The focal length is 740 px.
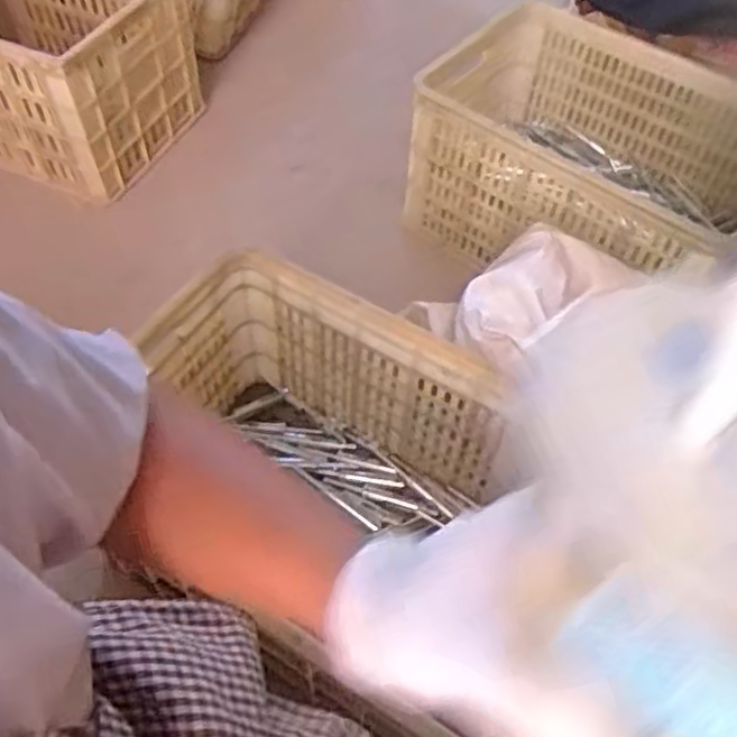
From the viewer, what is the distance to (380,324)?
85.5cm

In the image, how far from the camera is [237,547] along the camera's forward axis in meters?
0.332

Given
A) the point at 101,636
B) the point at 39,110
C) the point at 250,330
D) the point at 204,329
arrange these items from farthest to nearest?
the point at 39,110 > the point at 250,330 > the point at 204,329 > the point at 101,636

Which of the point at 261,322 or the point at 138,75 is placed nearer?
the point at 261,322

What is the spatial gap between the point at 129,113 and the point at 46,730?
1.256 metres

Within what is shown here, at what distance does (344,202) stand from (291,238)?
18.7cm

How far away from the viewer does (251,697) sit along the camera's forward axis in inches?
18.52

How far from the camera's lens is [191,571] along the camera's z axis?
0.339 metres

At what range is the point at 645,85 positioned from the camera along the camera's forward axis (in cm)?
125.0

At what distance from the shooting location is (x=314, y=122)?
5.374 ft

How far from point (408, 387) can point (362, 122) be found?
0.955 meters

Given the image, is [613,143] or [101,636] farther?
[613,143]

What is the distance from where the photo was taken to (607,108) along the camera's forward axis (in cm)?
133.5

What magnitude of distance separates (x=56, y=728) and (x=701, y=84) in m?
1.282

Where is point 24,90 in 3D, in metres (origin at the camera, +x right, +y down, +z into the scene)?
(-0.601, -0.486, 1.240)

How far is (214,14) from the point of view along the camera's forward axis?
1.542 meters

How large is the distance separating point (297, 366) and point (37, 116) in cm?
70.5

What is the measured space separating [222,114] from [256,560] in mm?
1496

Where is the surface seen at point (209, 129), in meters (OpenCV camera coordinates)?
(-0.366, -0.550, 1.650)

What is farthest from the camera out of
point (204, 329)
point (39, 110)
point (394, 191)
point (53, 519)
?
point (394, 191)

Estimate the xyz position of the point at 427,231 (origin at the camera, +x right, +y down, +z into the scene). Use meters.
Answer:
(0.104, -0.244, 1.291)

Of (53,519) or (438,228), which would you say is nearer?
(53,519)

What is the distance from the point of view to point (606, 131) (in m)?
1.374
